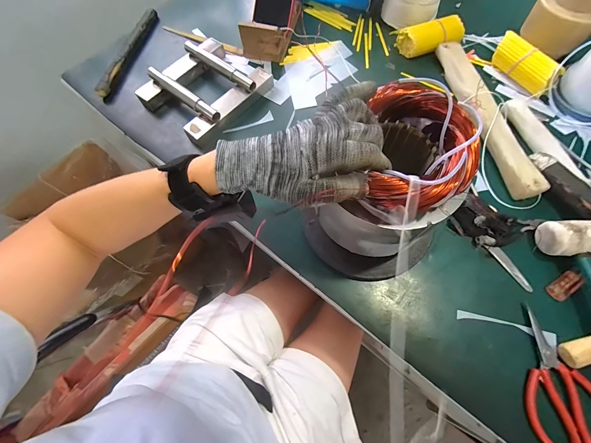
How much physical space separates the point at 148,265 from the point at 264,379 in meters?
0.564

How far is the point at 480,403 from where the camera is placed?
319mm

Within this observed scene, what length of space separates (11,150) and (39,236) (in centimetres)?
96.7

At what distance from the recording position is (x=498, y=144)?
0.428m

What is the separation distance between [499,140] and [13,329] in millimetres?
599

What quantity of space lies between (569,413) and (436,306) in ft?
0.550

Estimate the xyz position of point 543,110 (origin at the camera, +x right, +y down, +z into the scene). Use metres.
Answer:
(0.451, -0.202, 0.486)

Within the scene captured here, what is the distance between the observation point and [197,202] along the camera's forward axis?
260 mm

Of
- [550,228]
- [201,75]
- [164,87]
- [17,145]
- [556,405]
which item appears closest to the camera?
[556,405]

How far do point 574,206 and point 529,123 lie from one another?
0.530ft

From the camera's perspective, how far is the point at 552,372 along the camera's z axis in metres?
0.324

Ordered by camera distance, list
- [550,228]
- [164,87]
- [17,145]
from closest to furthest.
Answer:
[550,228], [164,87], [17,145]

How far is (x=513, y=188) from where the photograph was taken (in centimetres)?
41.0

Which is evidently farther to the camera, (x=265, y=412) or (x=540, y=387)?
(x=265, y=412)

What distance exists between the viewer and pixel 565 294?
35.3cm

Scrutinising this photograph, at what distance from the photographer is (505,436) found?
302 mm

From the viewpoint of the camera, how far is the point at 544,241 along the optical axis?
36.4cm

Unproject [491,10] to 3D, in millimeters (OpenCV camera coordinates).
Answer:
(435, -469, 592)

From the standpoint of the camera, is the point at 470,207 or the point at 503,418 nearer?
the point at 503,418

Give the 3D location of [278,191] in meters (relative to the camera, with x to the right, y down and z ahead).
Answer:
(-0.015, -0.026, 0.230)

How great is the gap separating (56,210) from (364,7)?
666mm

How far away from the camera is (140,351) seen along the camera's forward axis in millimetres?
521

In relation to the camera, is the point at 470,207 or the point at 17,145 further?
the point at 17,145
